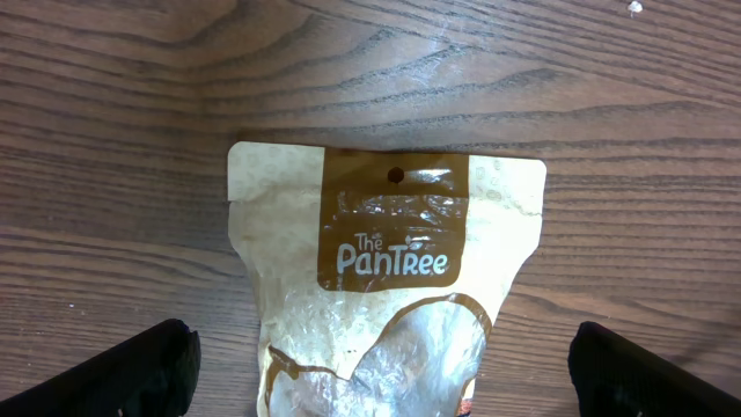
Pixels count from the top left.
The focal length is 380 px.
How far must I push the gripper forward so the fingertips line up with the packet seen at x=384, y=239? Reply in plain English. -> For the fingertips to be even with the packet, the arm must advance 79 mm.
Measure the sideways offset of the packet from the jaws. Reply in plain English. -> Taken left-right from the claw, the packet is located 6 mm right.
